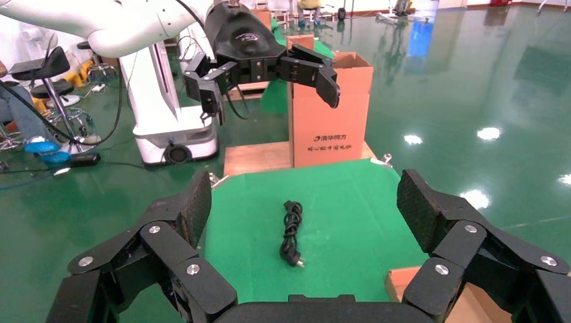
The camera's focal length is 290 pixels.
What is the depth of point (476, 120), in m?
2.334
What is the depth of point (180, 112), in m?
2.198
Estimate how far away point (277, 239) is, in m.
0.736
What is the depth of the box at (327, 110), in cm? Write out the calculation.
Real size ≈ 38.0 cm
Endpoints: (289, 110), (367, 110)
Apparent size = 367 − 289 = 78 px
Depth = focal length × real size ÷ apparent size = 290 × 38.0 ÷ 78 = 141.3 cm
